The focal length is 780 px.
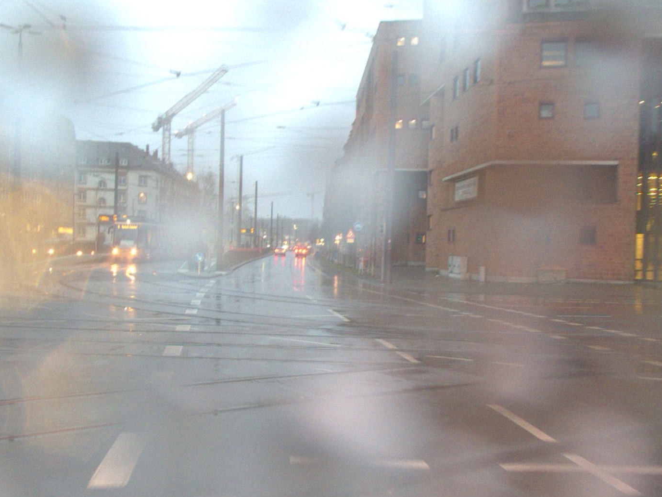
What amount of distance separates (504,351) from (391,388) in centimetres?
404

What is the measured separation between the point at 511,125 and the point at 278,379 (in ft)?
122

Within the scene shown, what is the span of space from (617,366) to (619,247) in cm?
3361

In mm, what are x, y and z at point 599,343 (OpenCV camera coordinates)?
(4706, 1585, 13714)

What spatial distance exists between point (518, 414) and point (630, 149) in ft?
127

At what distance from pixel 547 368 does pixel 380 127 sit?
6092 centimetres

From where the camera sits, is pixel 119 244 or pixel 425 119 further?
pixel 425 119

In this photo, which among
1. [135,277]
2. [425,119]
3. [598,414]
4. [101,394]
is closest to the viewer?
[598,414]

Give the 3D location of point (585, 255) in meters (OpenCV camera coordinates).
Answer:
(14.08, 0.38, 43.26)

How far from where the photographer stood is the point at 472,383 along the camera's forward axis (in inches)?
371

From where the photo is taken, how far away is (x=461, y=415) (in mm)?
7488

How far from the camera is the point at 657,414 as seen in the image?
25.5 feet

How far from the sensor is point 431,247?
60.1m

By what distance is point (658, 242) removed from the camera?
4261 centimetres

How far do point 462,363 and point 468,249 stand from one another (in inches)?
1528

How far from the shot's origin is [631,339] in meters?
14.4

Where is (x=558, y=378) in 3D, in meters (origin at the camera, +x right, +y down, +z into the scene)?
(2.91, 1.58, 10.00)

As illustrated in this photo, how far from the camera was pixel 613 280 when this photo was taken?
141 ft

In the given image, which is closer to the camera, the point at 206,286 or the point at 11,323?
the point at 11,323

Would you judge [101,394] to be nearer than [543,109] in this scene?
Yes

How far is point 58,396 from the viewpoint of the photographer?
809 centimetres

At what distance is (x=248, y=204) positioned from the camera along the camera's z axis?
121 feet

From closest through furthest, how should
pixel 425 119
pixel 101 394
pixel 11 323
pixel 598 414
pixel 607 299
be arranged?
pixel 598 414
pixel 101 394
pixel 11 323
pixel 607 299
pixel 425 119
